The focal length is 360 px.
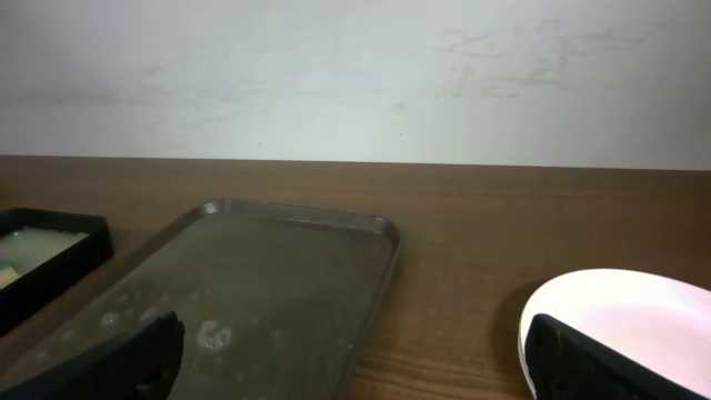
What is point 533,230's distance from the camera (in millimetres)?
421

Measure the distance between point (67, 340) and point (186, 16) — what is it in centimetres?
51.5

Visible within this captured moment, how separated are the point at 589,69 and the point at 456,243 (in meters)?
0.322

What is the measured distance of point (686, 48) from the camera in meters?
0.457

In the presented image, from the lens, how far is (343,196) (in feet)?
1.742

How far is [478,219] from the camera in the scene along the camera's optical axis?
44.9cm

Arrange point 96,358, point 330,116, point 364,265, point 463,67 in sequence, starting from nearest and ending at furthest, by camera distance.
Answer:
1. point 96,358
2. point 364,265
3. point 463,67
4. point 330,116

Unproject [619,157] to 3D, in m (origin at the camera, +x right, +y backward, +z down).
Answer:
(0.400, -0.534, -0.062)

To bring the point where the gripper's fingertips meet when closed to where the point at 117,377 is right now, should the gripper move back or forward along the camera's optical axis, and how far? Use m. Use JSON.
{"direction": "back", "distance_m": 0.025}

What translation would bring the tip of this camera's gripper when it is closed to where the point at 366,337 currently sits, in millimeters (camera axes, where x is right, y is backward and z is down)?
(12, -208, 82)

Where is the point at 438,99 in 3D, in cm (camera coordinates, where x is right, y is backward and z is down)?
(13.4, -56.2, -15.5)

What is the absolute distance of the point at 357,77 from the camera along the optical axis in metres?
0.577

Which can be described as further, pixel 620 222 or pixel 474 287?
pixel 620 222

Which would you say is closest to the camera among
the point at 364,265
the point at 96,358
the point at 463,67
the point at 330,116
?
the point at 96,358

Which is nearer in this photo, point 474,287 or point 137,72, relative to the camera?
point 474,287

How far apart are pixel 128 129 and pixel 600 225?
0.833m

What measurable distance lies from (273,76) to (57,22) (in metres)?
0.435

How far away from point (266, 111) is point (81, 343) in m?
0.440

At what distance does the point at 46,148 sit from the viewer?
2.672 feet

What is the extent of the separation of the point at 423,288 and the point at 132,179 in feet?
1.865

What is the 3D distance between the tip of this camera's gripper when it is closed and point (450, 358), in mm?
220

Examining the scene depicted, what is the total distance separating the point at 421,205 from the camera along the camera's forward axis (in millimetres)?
493

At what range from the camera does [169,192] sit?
589 mm

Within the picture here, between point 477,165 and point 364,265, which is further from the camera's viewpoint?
point 477,165

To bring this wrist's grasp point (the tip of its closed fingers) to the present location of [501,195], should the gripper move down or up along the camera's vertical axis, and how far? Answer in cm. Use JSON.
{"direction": "up", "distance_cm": 4.0}

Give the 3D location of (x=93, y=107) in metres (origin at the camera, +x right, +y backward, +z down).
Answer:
(-0.529, -0.731, -0.187)

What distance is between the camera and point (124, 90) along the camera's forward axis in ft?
2.278
